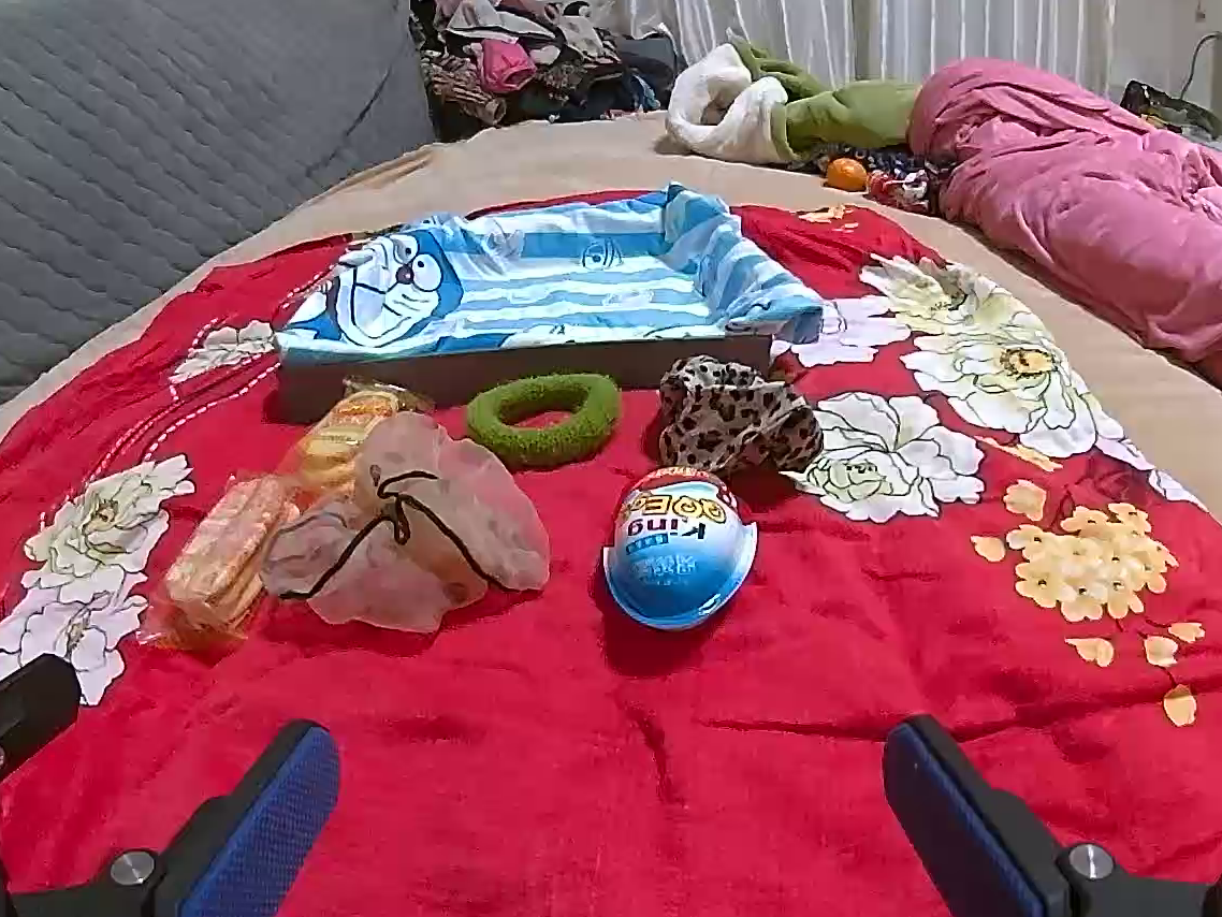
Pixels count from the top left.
Width of the blue-and-white plastic toy egg near 678,554 please. In cm, please. No need to be exact.

5

Please determine how far apart the red floral blanket near 612,893 and the blue-striped cartoon cloth near 666,264 are. In cm, please. No need to be exact.

48

